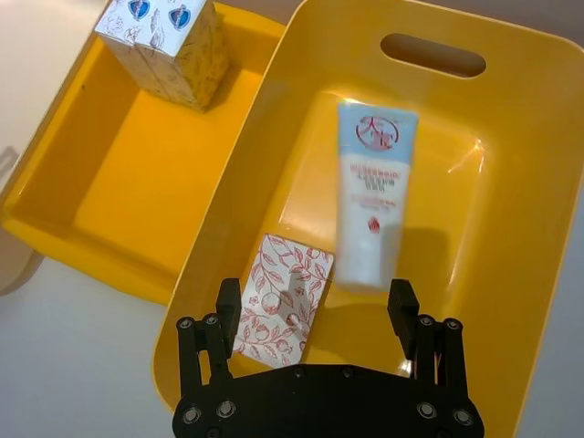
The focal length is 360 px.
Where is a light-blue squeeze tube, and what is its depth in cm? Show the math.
Location: (373, 194)
Edge pixels: (374, 291), (378, 106)
Size in pixels = √((378 - 374)² + (291 - 106)²) = 185 px
Actual size ≈ 14.0 cm
Distance = focal length · actual size / size in pixels = 360 · 14.0 / 185 = 27.2 cm
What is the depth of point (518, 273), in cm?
23.6
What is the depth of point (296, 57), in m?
0.269
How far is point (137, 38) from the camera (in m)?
0.270
